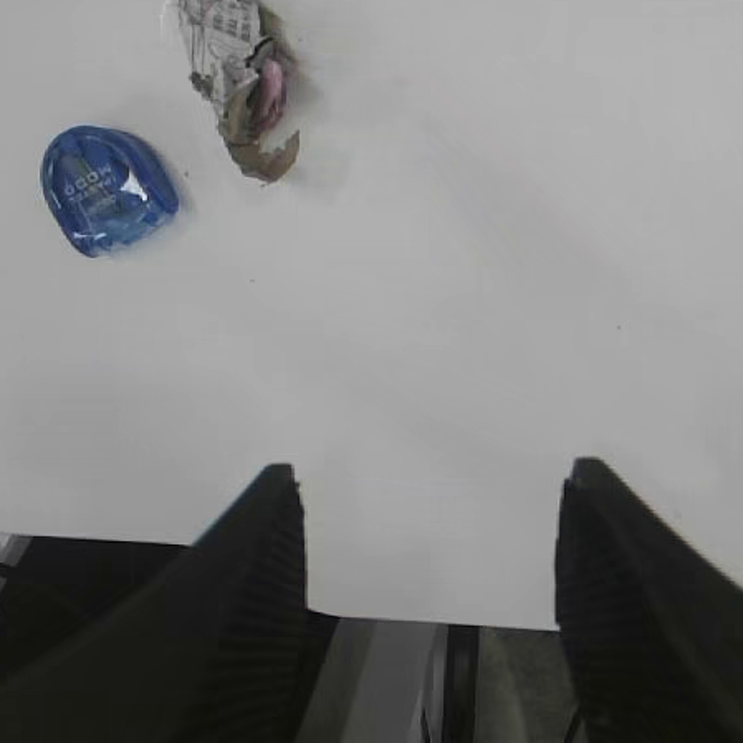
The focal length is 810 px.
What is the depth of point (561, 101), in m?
0.270
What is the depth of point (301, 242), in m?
0.282
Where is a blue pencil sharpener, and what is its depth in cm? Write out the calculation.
Pixel: (105, 181)
Edges: (74, 128), (134, 240)
Size in the image = sqrt((134 - 74)^2 + (240 - 128)^2) = 127 px
Actual size: about 4.0 cm
Distance from the camera = focal length * actual size / size in the image = 810 * 4.0 / 127 = 25.5 cm
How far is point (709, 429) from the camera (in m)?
0.282
